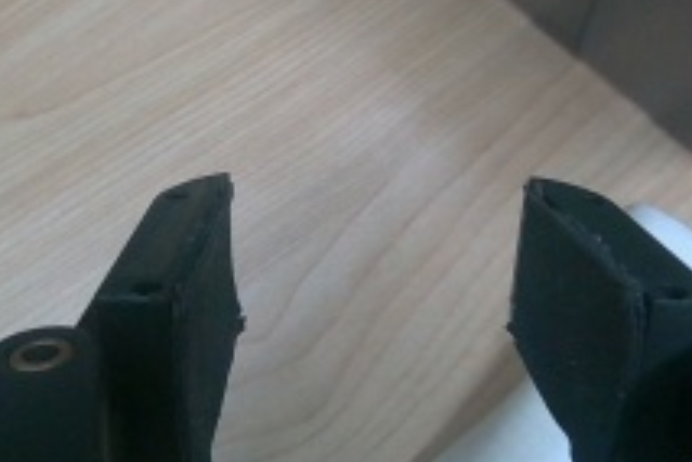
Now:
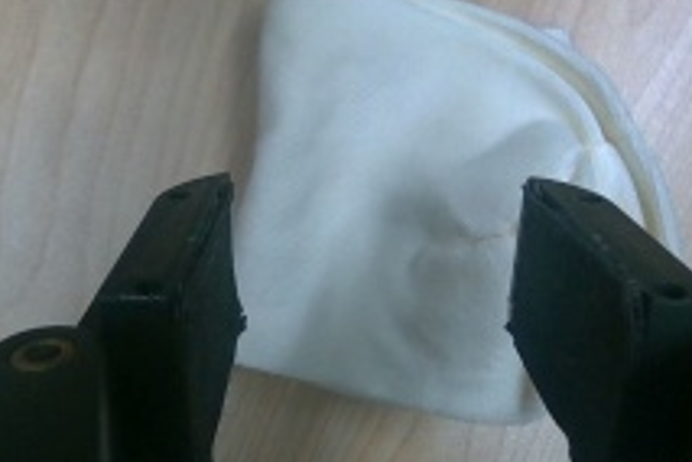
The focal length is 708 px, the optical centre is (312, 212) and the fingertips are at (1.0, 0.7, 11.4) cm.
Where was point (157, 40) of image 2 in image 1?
[484, 225]
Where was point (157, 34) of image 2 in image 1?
[486, 220]
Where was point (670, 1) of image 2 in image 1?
out of view
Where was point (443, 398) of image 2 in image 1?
out of view
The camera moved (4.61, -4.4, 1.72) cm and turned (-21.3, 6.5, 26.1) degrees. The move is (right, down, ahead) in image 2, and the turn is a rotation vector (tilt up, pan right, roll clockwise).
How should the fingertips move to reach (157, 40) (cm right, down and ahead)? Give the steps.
In image 1: (484, 225)
Lens distortion: small
Without the rotation = (484, 225) rotated by (21.3, -6.5, -26.1) degrees = (339, -104)
Shift in x = 339 - 157 = 182 px
Pixels from centre = 339 - 312 = 27 px
Depth = (focal length × move right - pixels from centre × move ahead) / shift = (708 × 4.61 - 27 × 1.72) / 182 = (3263.88 - 46.44) / 182 = 3217.44 / 182 = 17.7 cm
Right of the camera = (x - centre x) × depth / focal length = (157 - 312) × 17.7 / 708 = -3.9 cm
Down from the camera = (y - centre y) × depth / focal length = (40 - 212) × 17.7 / 708 = -4.3 cm
From the fingertips = (right, down, depth) - fingertips = (-3.9, -4.3, 17.7) - (1.0, 0.7, 11.4) = (-4.9, -5.0, 6.3) cm
Would closing now pinch that exact spot? no
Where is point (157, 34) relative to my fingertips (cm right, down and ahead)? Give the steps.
In image 1: (486, 220)
Lens distortion: small
Without the rotation = (486, 220) rotated by (21.3, -6.5, -26.1) degrees = (339, -110)
Shift in x = 339 - 157 = 182 px
Pixels from centre = 339 - 312 = 27 px
Depth = (focal length × move right - pixels from centre × move ahead) / shift = (708 × 4.61 - 27 × 1.72) / 182 = (3263.88 - 46.44) / 182 = 3217.44 / 182 = 17.7 cm
Right of the camera = (x - centre x) × depth / focal length = (157 - 312) × 17.7 / 708 = -3.9 cm
Down from the camera = (y - centre y) × depth / focal length = (34 - 212) × 17.7 / 708 = -4.5 cm
From the fingertips = (right, down, depth) - fingertips = (-3.9, -4.5, 17.7) - (1.0, 0.7, 11.4) = (-4.9, -5.2, 6.3) cm
Would closing now pinch that exact spot? no
